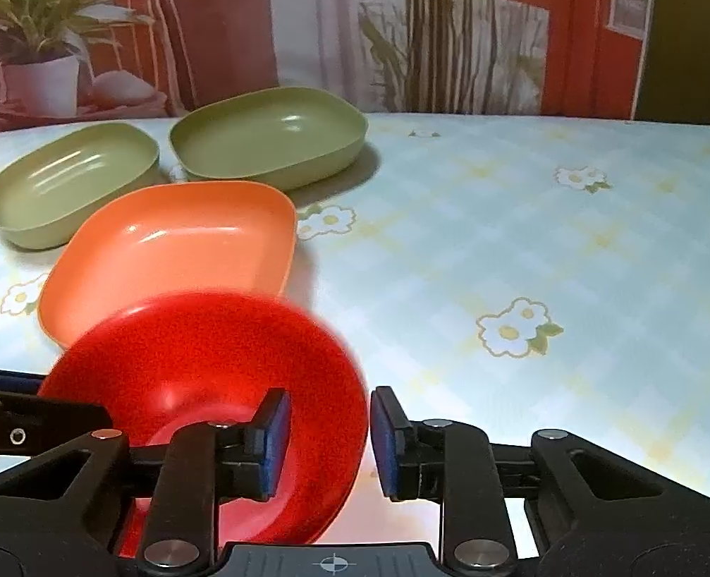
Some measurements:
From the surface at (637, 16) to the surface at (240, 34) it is 0.415 meters.
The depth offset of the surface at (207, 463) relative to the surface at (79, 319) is -0.198 meters.
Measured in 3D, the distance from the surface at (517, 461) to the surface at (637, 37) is 0.511 meters.
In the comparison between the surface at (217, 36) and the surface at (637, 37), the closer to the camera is the surface at (637, 37).
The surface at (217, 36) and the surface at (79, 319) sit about 0.379 meters from each other.
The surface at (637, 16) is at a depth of 0.415 meters.
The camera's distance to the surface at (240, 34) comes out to 0.513 meters.
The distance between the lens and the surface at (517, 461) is 0.087 meters.
